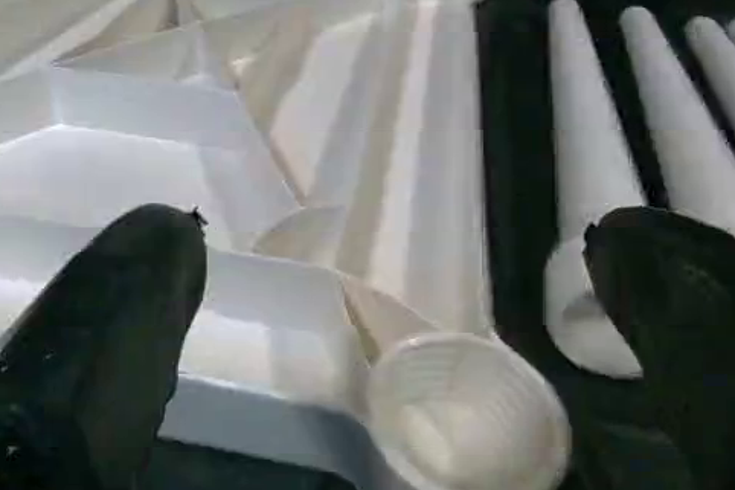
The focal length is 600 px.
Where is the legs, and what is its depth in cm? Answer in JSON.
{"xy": [590, 162], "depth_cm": 30.8}
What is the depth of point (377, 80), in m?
0.404
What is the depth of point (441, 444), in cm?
20.1
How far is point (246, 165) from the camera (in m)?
0.321
